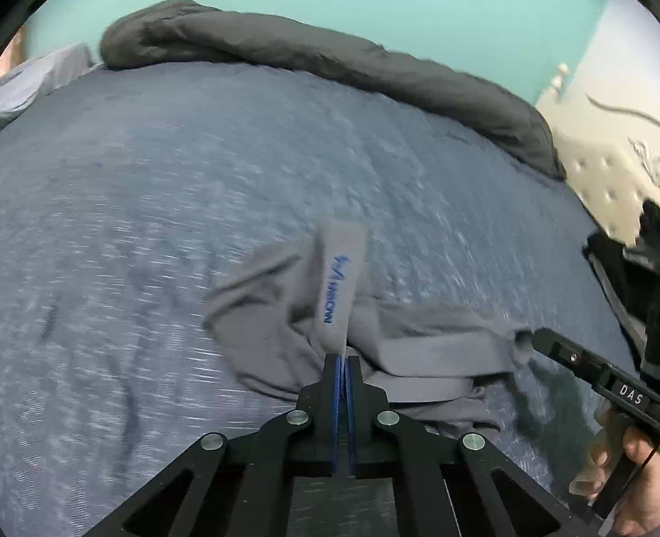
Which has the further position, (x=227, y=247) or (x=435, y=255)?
(x=435, y=255)

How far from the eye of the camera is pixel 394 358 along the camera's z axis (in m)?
0.16

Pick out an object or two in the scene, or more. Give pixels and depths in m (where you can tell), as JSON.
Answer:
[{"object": "cream headboard", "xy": [630, 153]}, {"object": "blue bedcover", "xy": [160, 185], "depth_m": 0.220}, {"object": "rolled dark grey duvet", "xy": [339, 59], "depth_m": 0.594}, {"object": "light grey pillow", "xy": [34, 81]}, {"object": "crumpled grey garment", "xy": [276, 314], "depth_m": 0.166}]

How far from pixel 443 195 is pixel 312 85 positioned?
454mm

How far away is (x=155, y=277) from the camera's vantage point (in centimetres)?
16.3

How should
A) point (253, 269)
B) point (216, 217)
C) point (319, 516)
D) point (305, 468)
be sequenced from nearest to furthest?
point (305, 468) < point (319, 516) < point (253, 269) < point (216, 217)

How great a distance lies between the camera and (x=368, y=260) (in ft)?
0.76

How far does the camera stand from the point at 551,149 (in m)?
0.76

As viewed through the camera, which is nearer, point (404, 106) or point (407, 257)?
point (407, 257)

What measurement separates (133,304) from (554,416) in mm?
377

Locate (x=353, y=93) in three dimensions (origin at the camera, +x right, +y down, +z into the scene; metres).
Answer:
(0.058, -0.462, 0.621)

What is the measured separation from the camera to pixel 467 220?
346 mm

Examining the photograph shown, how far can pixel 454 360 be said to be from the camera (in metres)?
0.17

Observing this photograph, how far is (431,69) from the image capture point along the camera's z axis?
2.153 ft

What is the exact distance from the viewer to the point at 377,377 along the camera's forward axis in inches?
6.07

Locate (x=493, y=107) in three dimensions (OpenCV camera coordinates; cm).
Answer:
(53.6, -55.0, 68.8)

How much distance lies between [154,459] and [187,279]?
117mm

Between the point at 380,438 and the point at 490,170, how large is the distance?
0.70m
